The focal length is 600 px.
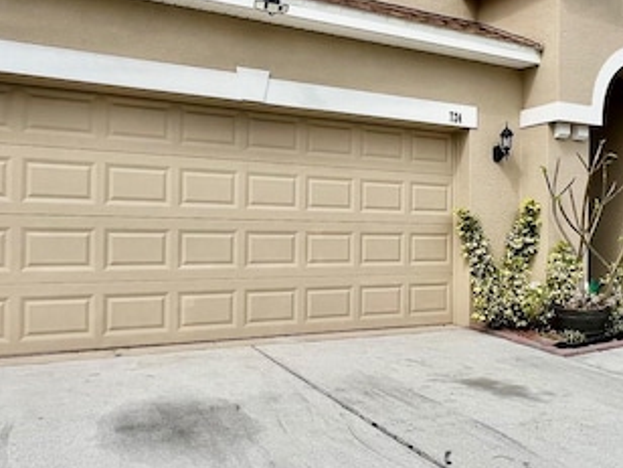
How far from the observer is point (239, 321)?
22.3 feet

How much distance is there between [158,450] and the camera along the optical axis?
12.5 feet

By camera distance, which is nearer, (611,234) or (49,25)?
(49,25)

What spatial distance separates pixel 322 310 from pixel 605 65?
5.09 meters

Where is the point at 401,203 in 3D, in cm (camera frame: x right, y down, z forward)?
(116, -38, 751)

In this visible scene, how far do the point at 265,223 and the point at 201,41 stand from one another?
2038 mm

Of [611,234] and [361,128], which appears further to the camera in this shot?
[611,234]

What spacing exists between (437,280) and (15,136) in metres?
5.00

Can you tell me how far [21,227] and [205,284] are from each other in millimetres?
1813

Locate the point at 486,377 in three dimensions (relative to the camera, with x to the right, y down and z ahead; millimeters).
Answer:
(1623, 1321, 5415)

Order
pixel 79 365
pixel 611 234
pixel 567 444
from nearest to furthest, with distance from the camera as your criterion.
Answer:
pixel 567 444, pixel 79 365, pixel 611 234

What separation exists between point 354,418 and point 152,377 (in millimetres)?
1927

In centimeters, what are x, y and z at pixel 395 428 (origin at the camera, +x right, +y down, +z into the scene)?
(60, 135, 415)

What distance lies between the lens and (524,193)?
7876 mm

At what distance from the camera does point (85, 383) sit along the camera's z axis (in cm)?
516

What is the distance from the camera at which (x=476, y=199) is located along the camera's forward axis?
7.63 m

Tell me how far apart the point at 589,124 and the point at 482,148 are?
1511 millimetres

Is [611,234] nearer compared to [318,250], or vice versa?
[318,250]

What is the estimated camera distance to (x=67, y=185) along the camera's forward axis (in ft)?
20.0

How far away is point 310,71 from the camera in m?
6.83

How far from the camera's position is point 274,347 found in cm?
644

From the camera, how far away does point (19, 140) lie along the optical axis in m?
5.94

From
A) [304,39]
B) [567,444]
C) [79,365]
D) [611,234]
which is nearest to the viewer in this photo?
[567,444]
